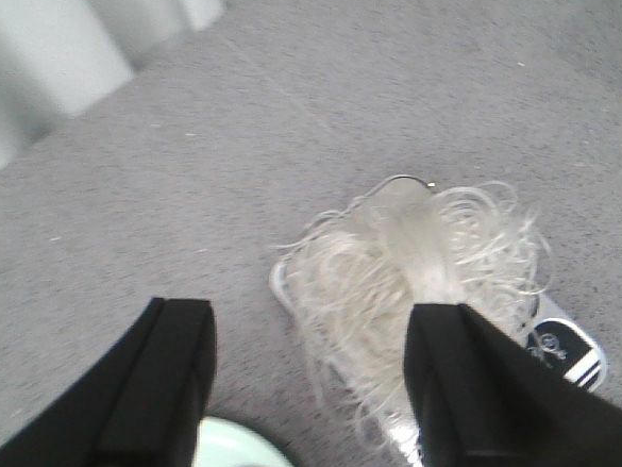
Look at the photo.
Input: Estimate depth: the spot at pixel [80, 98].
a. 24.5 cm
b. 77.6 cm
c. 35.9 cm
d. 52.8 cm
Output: d
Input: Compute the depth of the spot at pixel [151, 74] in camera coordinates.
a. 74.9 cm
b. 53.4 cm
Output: b
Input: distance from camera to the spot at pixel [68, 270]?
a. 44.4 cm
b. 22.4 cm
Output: a
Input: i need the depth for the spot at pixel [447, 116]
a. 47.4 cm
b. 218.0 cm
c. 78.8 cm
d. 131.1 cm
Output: a
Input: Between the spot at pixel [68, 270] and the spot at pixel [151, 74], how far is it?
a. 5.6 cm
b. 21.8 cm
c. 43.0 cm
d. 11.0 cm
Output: b
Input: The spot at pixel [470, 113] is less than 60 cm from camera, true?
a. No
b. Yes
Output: b
